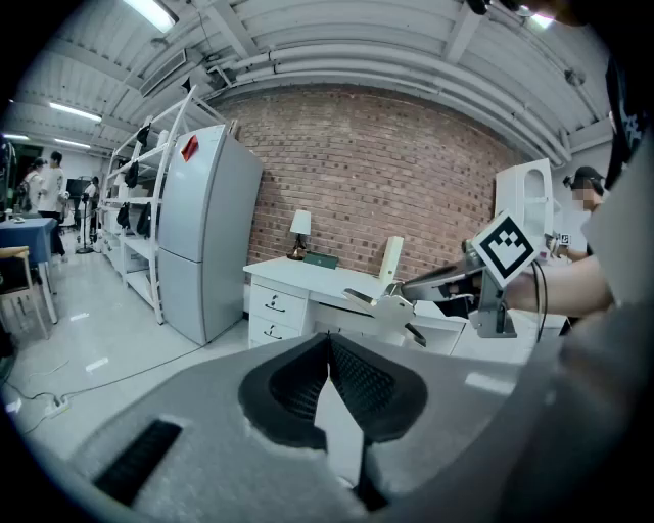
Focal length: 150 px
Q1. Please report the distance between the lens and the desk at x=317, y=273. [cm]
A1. 96.0 centimetres

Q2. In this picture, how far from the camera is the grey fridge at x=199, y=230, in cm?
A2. 74.6 centimetres

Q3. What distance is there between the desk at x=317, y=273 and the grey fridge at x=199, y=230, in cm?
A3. 76.3 centimetres

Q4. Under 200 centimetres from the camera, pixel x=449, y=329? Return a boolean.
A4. true

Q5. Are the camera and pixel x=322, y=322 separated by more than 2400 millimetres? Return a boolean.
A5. false

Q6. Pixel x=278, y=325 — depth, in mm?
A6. 801 millimetres

